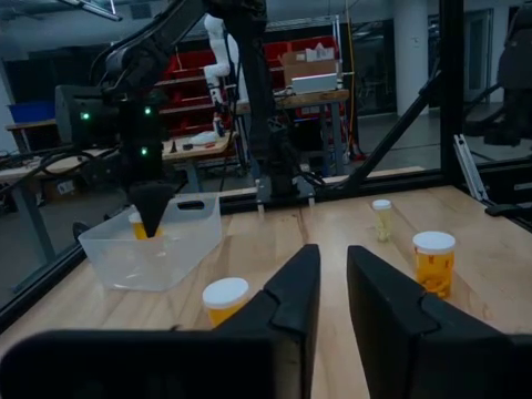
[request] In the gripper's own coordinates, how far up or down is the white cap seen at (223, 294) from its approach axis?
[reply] Down 146 millimetres
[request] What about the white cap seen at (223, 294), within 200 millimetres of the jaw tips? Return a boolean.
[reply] False
